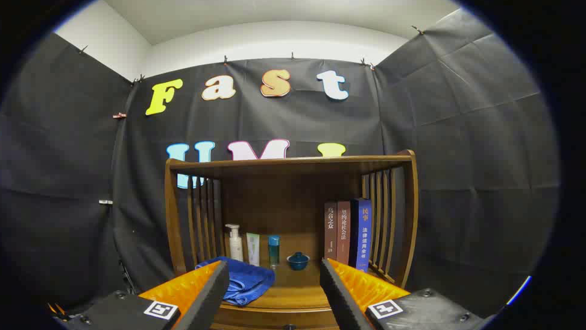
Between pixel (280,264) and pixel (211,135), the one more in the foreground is pixel (280,264).
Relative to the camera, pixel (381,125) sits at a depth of 123.3 centimeters.
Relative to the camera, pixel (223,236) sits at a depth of 66.0 centimeters.
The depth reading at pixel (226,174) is 54.3 centimeters.
